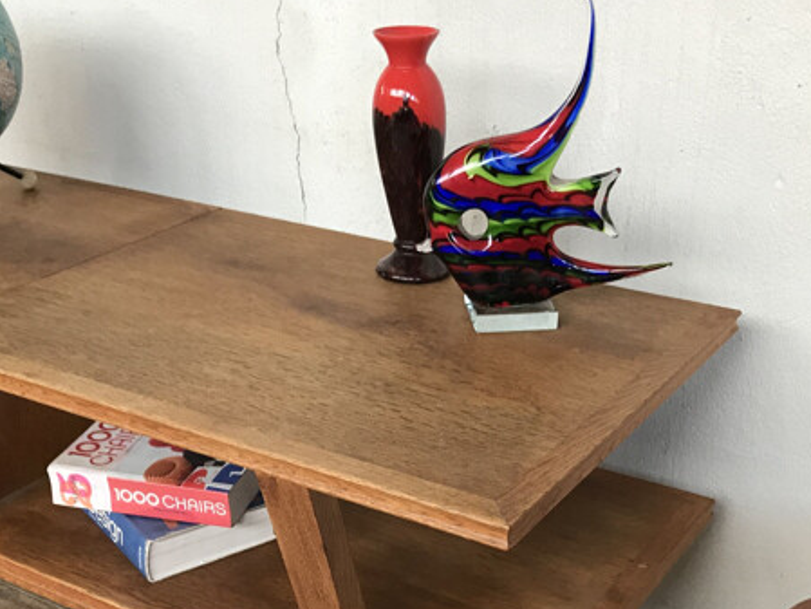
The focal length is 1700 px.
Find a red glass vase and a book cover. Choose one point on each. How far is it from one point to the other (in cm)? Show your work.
Red glass vase: pixel (409, 147), depth: about 156.2 cm
Book cover: pixel (149, 479), depth: about 160.4 cm
Difference in the image plane: about 39.2 cm
Depth difference = 160.4 - 156.2 = 4.2 cm
Distance = sqrt(difference in the image plane^2 + depth difference^2) = sqrt(39.2^2 + 4.2^2) = 39.4 cm
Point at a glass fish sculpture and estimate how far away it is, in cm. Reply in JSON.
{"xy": [521, 212], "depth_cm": 146.9}
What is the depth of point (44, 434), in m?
1.742
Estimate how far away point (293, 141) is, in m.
1.866
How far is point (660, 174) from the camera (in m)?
1.641
